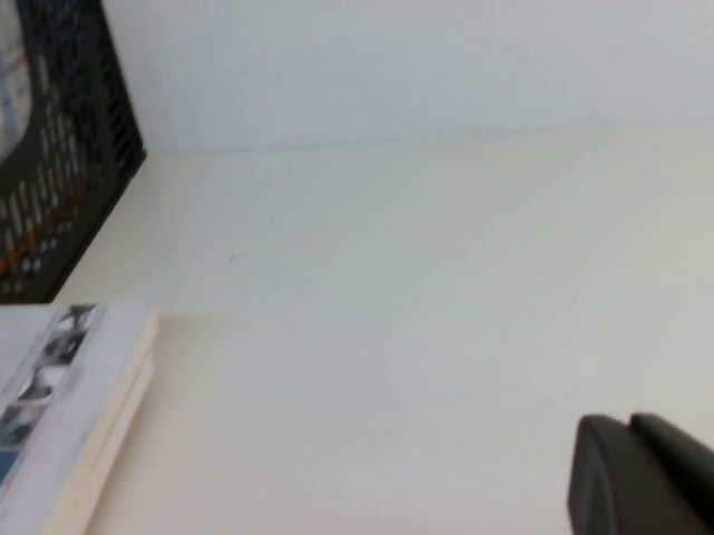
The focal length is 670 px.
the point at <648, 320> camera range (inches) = 16.6
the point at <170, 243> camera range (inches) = 21.1
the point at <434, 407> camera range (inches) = 15.2
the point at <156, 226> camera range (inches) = 21.9
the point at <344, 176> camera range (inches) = 23.2
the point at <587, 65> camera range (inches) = 22.4
